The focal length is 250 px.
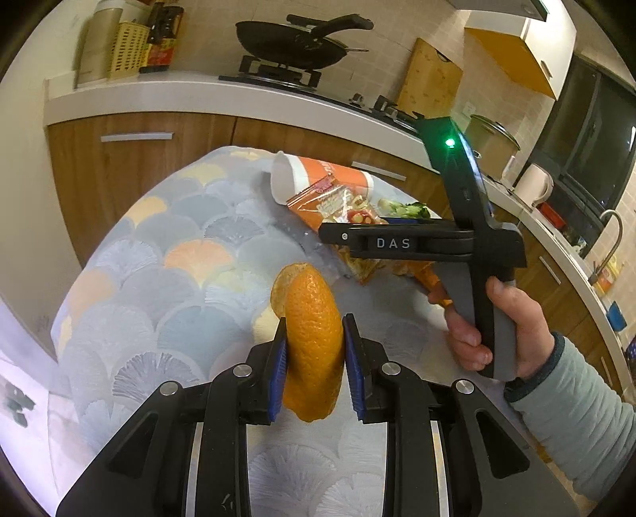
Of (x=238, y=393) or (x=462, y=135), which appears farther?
(x=462, y=135)

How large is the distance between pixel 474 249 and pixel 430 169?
0.451m

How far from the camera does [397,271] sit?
25.3cm

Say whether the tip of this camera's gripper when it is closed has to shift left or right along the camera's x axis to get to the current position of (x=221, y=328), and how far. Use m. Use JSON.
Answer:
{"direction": "left", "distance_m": 0.064}

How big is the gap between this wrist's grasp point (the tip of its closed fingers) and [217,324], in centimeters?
6.9

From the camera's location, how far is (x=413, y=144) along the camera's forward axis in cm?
43.7

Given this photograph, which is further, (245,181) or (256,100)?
(256,100)

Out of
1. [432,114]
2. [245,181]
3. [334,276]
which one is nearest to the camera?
[334,276]

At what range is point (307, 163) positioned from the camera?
25.1cm

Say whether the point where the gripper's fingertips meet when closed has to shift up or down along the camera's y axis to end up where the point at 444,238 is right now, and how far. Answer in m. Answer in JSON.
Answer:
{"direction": "up", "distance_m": 0.050}

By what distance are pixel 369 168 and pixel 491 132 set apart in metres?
0.741

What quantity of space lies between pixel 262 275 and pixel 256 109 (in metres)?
0.284

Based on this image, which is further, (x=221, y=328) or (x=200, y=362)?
(x=221, y=328)

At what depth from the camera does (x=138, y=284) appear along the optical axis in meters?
0.141

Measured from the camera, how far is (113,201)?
0.336m

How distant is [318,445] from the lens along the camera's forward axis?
0.117 metres

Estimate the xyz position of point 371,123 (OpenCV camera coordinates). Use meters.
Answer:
(0.096, -0.255, 0.384)

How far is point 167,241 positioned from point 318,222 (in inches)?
5.44

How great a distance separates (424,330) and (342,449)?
13.8cm

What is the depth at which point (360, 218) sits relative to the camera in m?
0.233

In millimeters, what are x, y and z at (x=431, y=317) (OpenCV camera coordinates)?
(117, 56, 228)

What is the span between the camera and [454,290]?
16.3cm

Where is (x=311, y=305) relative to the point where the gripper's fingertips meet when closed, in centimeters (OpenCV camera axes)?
(-0.3, -1.7, -2.5)

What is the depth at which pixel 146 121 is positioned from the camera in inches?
10.58

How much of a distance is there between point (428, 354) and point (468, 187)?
146 millimetres

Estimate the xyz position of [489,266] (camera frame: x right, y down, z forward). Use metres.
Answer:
(0.110, 0.002, 0.128)

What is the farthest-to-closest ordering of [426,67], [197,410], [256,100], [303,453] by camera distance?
[426,67] > [256,100] > [303,453] > [197,410]
